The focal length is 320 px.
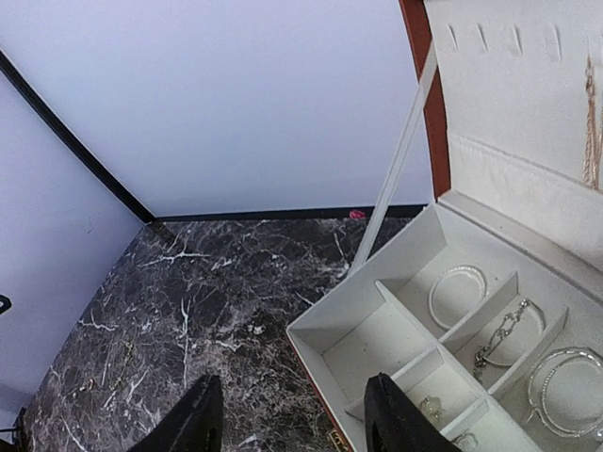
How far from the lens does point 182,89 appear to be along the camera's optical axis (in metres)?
0.408

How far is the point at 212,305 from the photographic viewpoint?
438 millimetres

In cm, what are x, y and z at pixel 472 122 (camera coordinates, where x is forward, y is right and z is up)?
(19.8, 12.8, 7.4)

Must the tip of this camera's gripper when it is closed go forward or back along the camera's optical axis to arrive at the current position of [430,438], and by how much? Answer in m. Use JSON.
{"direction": "back", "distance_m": 0.039}

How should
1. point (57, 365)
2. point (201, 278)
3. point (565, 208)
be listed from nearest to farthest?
point (565, 208), point (201, 278), point (57, 365)

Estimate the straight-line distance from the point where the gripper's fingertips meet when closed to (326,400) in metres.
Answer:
0.116

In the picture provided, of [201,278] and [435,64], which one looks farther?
[201,278]

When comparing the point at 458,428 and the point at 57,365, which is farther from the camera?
the point at 57,365

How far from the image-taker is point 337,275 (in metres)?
0.349

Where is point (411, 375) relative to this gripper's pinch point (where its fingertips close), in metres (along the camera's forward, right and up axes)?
(0.111, 0.085, -0.054)

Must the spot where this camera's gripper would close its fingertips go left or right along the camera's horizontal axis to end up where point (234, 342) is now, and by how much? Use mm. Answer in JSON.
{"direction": "left", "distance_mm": 70}

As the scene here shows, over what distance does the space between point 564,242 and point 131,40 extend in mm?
530

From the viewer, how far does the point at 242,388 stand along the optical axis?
31.1 cm

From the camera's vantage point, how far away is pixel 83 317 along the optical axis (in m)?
0.716

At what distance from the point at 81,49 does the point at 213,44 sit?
321 millimetres

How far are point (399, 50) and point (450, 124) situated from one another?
7.9cm

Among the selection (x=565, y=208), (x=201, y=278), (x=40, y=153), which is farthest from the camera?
(x=40, y=153)

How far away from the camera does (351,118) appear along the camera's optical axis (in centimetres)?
32.0

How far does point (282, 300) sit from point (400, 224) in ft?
0.529

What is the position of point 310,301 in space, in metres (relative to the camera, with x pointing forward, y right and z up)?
(0.345, 0.019, -0.081)

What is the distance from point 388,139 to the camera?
318 mm

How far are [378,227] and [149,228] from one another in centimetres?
74.5

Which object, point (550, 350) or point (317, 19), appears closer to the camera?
point (550, 350)

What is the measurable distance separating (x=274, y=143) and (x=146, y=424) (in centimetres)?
41.2

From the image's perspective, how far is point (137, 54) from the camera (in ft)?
1.261

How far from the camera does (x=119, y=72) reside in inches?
17.28

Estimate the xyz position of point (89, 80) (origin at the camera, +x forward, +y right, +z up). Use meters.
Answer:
(0.494, -0.393, 0.282)
